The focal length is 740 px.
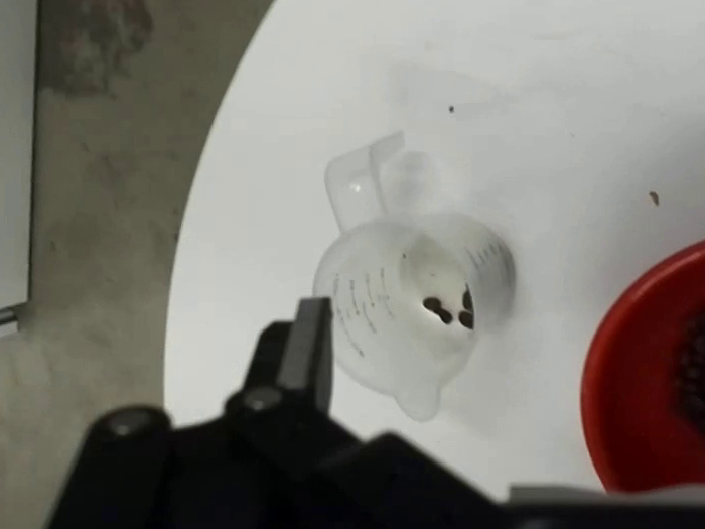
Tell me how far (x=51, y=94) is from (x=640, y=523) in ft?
5.402

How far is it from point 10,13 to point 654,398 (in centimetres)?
158.1

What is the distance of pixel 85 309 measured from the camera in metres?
1.637

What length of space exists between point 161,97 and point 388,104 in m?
1.090

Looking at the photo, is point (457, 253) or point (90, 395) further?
point (90, 395)

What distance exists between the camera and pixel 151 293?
1.535 meters

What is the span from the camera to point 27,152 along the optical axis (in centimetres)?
166.7

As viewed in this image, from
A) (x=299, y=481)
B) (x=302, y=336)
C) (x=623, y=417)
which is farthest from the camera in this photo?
(x=623, y=417)

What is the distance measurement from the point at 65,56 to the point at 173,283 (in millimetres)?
1173

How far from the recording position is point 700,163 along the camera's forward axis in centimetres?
33.9

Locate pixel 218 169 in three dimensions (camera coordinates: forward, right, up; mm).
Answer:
(478, -86, 61)

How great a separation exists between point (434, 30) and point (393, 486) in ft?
1.100

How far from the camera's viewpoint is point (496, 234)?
0.396 meters

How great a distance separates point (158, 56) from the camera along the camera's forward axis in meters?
1.390

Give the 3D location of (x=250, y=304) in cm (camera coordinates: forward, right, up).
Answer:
(48.9, -6.6, -2.6)

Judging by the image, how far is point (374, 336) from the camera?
386 millimetres

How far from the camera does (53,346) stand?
171.2 cm

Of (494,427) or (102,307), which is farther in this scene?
(102,307)

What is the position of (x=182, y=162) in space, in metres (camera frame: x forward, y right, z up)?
(1.416, -0.320, 0.194)

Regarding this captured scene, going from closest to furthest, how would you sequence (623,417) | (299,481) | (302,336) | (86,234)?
(299,481) < (302,336) < (623,417) < (86,234)

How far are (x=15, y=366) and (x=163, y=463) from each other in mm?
1863

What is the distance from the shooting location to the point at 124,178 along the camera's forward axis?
1498 mm

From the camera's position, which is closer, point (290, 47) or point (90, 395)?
point (290, 47)
